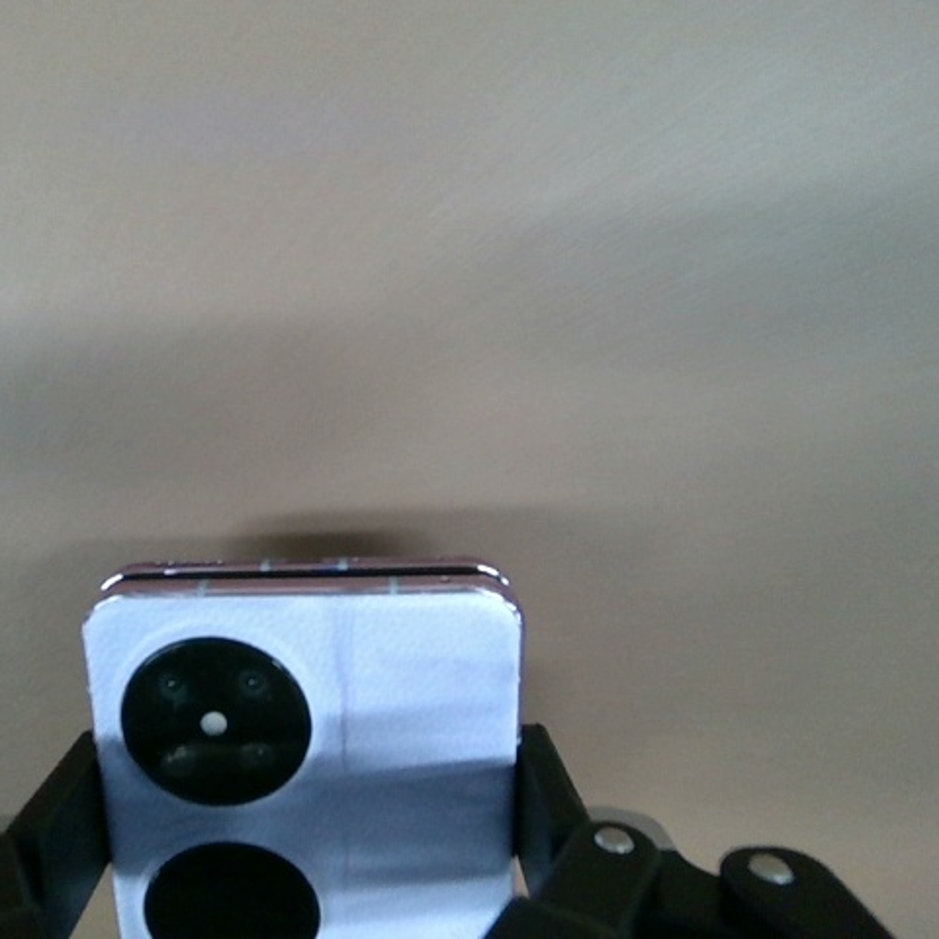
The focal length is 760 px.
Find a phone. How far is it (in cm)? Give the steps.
Position in the image: (310, 722)
Opposite edges: (98, 749), (515, 749)
Apparent size = 515 - 98 = 417 px
Physical size ≈ 7.2 cm
Depth = focal length * physical size / apparent size = 760 * 7.2 / 417 = 13.1 cm
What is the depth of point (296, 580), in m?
0.129
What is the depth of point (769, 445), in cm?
17.4
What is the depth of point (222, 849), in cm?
13.3
